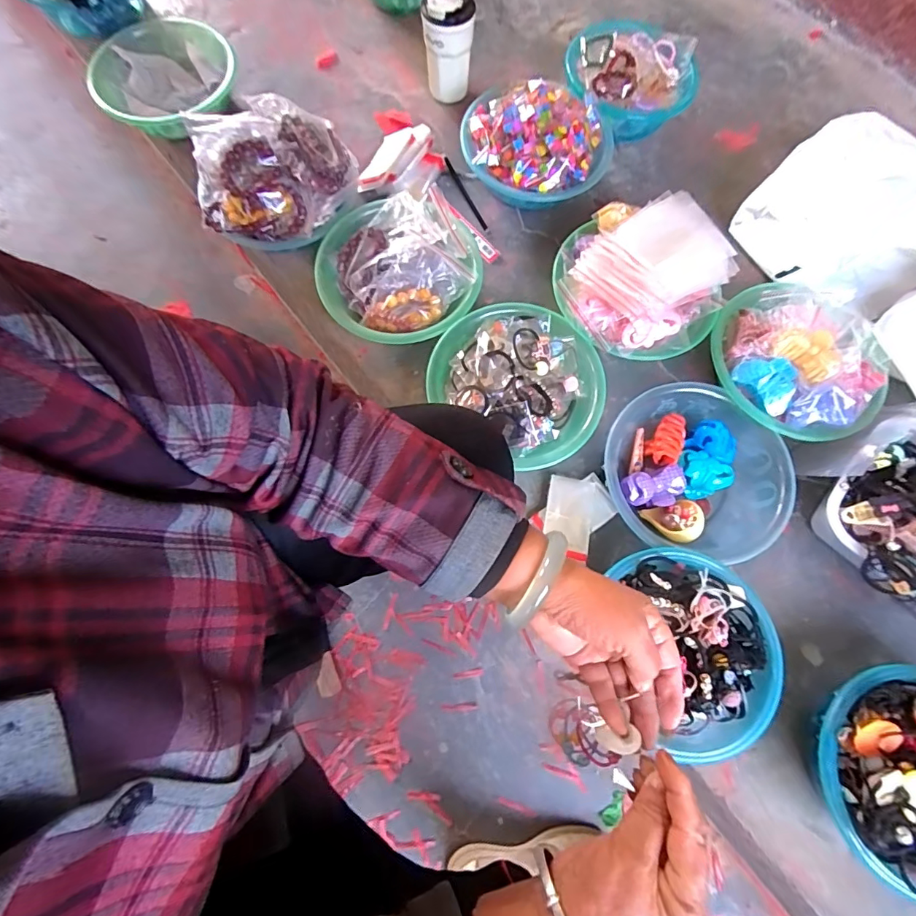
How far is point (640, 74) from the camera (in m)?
0.751
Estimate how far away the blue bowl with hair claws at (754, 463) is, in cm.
63.3
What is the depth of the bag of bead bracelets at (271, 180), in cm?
68.7
